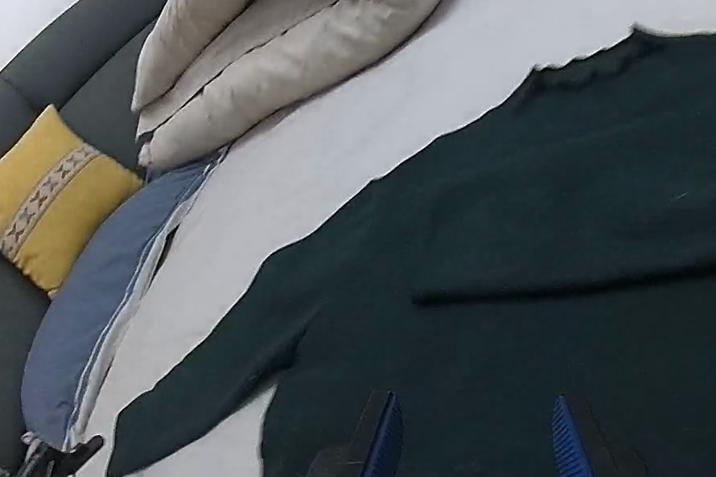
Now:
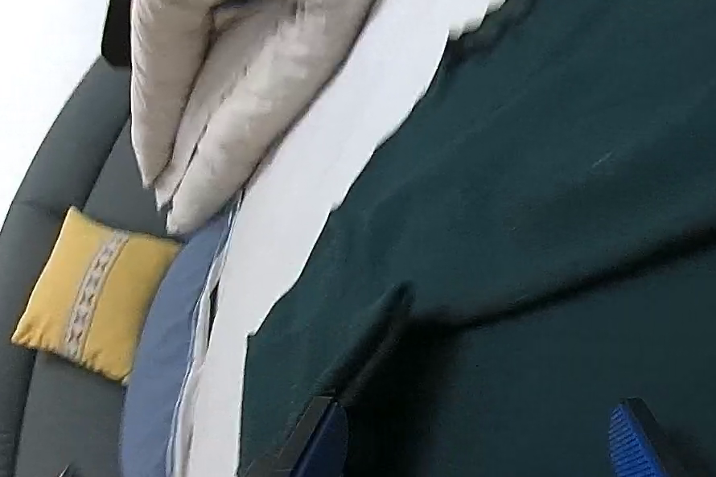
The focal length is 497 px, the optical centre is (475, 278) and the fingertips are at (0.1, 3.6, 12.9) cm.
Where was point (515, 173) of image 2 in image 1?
[596, 188]
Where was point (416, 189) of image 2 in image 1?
[491, 180]
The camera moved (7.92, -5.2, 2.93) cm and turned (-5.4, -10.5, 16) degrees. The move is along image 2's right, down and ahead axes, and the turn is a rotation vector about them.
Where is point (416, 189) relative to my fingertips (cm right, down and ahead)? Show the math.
Same point in image 1: (491, 180)
Lens distortion: small
Corrected for the turn = (491, 180) rotated by (5.4, 10.5, -16) degrees = (548, 115)
Shift in x = 548 - 416 = 132 px
Pixels from centre = 548 - 475 = 73 px
Depth = (focal length * move right - pixels from centre * move ahead) / shift = (497 * 7.92 - 73 * 2.93) / 132 = (3936.24 - 213.89) / 132 = 3722.35 / 132 = 28.2 cm
Right of the camera = (x - centre x) * depth / focal length = (416 - 475) * 28.2 / 497 = -3.3 cm
Down from the camera = (y - centre y) * depth / focal length = (189 - 278) * 28.2 / 497 = -5.0 cm
From the fingertips = (right, down, depth) - fingertips = (-3.3, -5.0, 28.2) - (0.1, 3.6, 12.9) = (-3.4, -8.6, 15.3) cm
Would closing now pinch that exact spot? no
